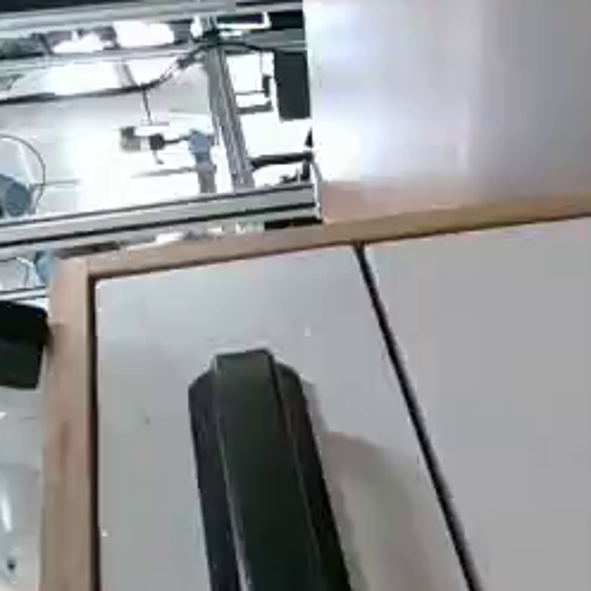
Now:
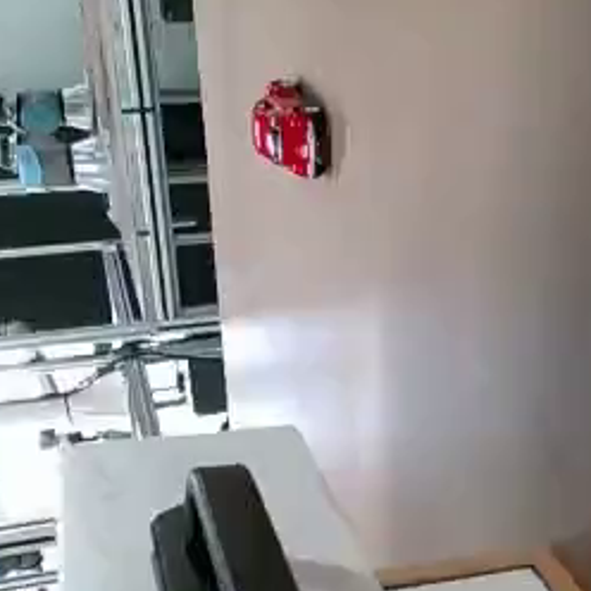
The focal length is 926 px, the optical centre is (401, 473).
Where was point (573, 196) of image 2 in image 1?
out of view
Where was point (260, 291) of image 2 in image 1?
out of view
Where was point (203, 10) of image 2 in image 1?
out of view
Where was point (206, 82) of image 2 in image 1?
out of view
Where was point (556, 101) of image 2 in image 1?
out of view
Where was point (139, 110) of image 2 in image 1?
out of view
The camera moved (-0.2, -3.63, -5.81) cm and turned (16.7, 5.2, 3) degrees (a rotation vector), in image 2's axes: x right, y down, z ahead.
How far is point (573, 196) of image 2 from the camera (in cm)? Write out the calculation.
In image 1: out of view, so can't triangulate
Estimated depth ≈ 33.2 cm
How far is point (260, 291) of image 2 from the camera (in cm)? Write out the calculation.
In image 1: out of view, so can't triangulate
Estimated depth ≈ 97.2 cm
